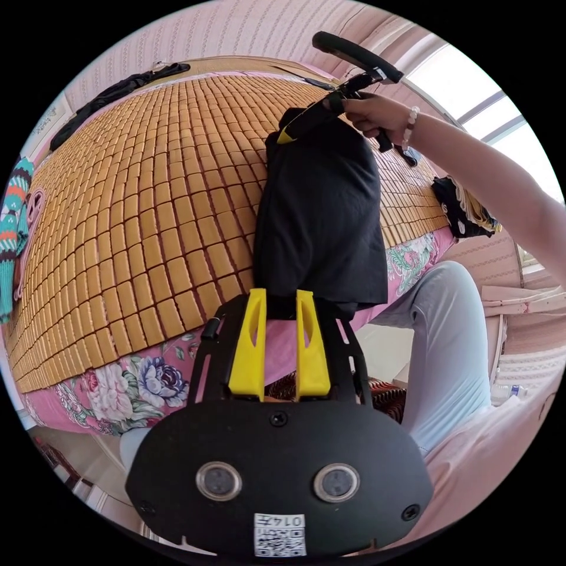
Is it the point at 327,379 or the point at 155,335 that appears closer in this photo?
the point at 327,379

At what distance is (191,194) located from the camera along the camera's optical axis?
0.187m

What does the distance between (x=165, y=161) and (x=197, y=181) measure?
0.086 meters

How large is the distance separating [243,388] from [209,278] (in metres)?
0.148

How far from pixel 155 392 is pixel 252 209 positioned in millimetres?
269

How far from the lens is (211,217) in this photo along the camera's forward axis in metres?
0.191

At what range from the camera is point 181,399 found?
0.150 metres

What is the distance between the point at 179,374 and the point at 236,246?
0.168 meters

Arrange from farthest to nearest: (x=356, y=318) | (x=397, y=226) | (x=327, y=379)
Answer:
1. (x=397, y=226)
2. (x=356, y=318)
3. (x=327, y=379)

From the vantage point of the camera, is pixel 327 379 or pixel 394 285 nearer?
pixel 327 379

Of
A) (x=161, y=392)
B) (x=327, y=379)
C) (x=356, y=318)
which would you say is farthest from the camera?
(x=356, y=318)

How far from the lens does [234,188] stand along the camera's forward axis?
0.208 metres

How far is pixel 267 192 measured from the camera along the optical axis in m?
0.187

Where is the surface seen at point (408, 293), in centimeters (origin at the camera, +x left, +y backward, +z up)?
(-33.6, -37.7, -1.4)

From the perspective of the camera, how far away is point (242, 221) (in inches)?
7.99

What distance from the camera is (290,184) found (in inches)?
7.07

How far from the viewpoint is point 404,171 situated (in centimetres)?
40.3

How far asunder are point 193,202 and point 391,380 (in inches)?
54.72

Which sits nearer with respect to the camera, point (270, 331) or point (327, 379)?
point (327, 379)

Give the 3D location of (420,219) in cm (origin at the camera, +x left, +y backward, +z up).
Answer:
(-39.7, -36.1, 20.2)

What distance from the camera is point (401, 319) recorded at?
0.414 metres

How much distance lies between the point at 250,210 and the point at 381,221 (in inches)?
9.97

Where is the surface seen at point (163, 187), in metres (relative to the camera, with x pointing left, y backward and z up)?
(0.177, -0.175, 0.148)
